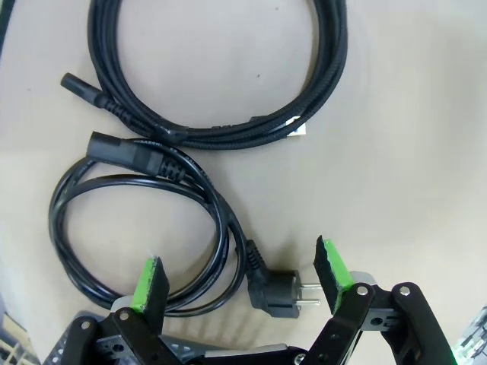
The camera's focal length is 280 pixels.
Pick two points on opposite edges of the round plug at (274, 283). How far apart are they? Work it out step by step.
Physical size ~ 3.5 cm
Edges: (258, 309), (284, 270)
Apparent size = sqrt((284 - 258)**2 + (309 - 270)**2) = 47 px
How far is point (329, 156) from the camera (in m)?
0.18
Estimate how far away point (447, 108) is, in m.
0.17
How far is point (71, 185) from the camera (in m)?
0.17
